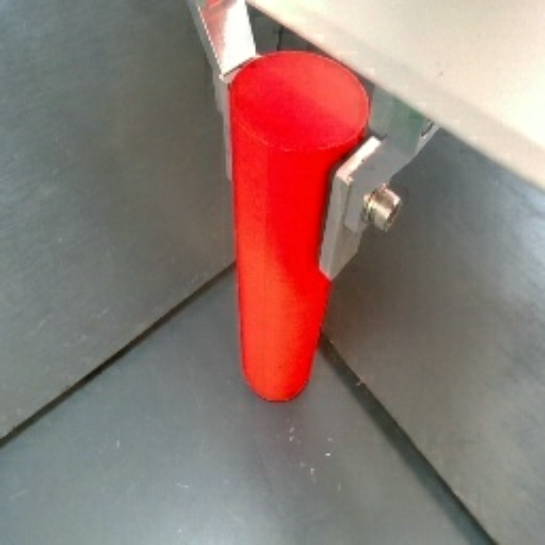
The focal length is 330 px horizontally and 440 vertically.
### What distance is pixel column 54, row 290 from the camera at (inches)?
8.7in

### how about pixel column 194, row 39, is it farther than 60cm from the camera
no

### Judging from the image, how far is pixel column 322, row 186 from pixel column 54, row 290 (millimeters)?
192mm

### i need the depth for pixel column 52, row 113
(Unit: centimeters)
21.6cm

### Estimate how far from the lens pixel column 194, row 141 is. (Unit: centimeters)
26.0cm

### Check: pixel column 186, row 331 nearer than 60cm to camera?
yes

